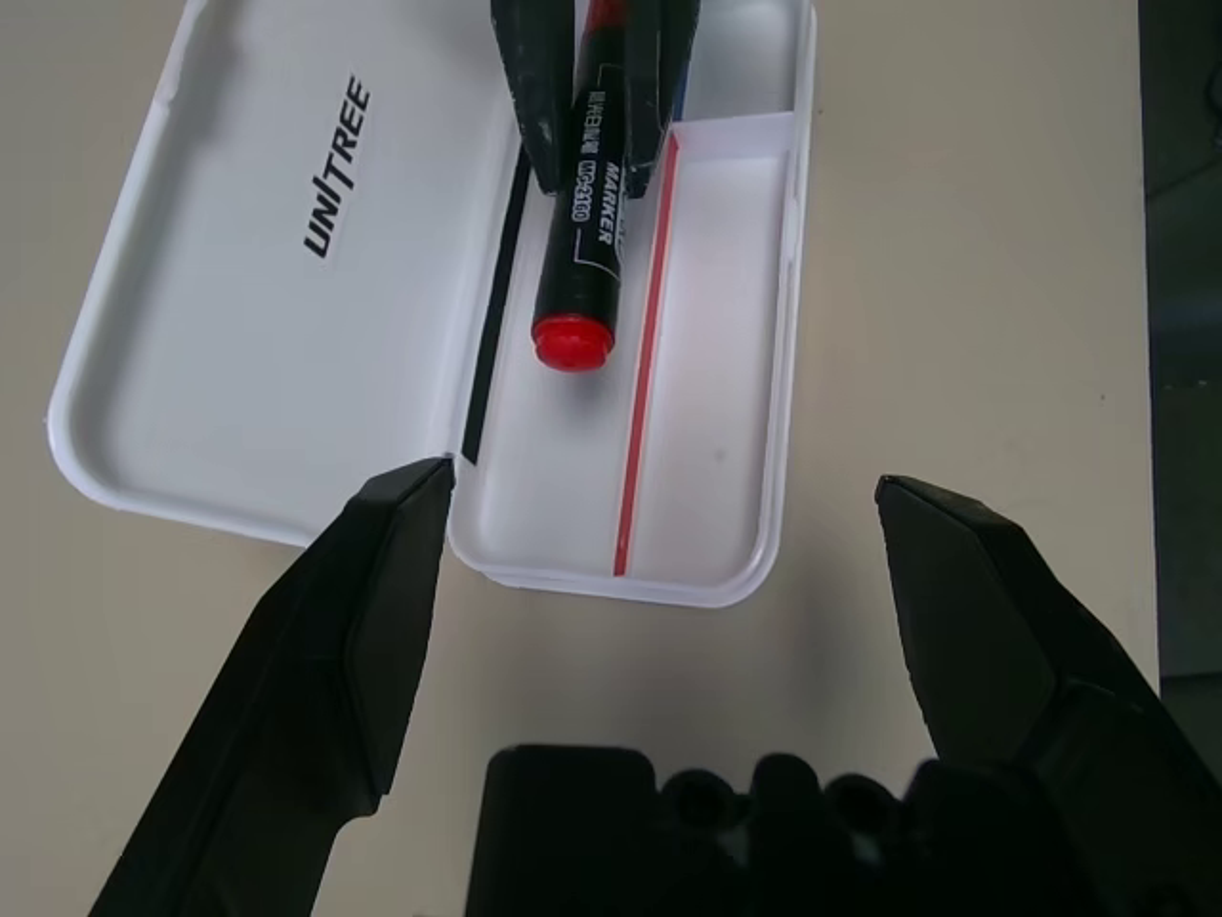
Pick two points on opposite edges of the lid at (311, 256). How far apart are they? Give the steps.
True size: about 9.5 cm
Edges: (115, 217), (487, 291)
Size in the image = sqrt((487 - 115)^2 + (291 - 217)^2) = 379 px
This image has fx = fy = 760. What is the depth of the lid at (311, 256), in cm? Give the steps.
Distance = focal length * true size / size in the image = 760 * 9.5 / 379 = 19.1 cm
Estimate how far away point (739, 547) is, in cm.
19.1
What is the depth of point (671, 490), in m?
0.200
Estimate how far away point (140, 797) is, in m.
0.215
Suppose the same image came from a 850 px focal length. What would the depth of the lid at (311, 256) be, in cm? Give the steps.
Distance = focal length * true size / size in the image = 850 * 9.5 / 379 = 21.3 cm
